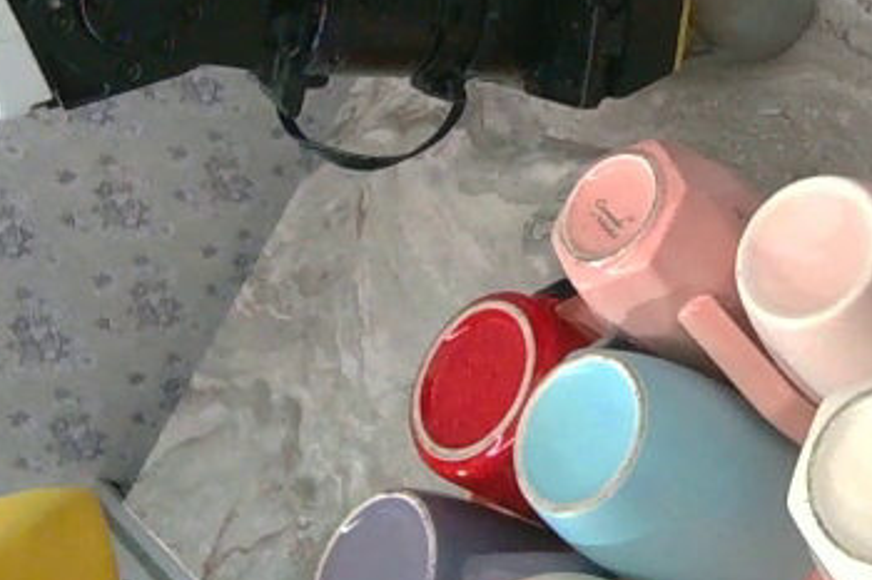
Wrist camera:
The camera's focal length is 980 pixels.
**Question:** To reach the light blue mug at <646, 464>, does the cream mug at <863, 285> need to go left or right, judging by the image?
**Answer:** left

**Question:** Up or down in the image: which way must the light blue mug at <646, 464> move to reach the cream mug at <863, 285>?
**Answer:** up

